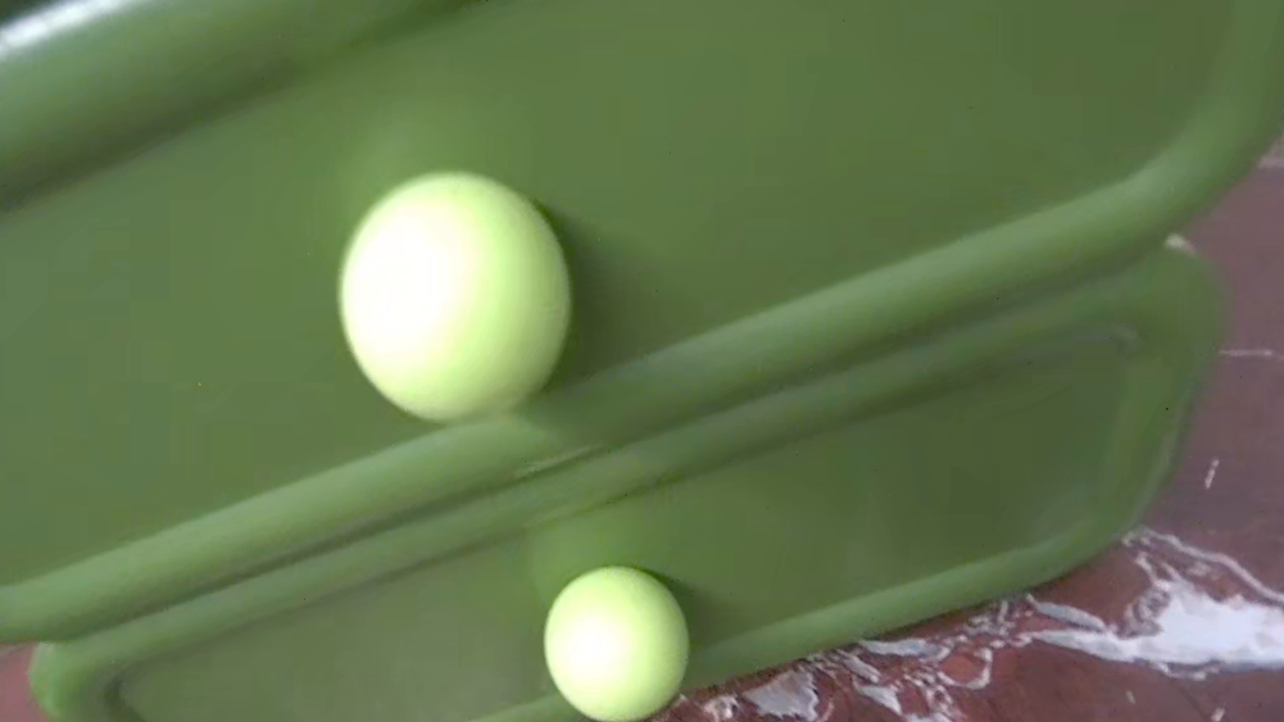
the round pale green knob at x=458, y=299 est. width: 0.9 inches
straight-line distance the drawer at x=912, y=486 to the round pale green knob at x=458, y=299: 3.6 inches
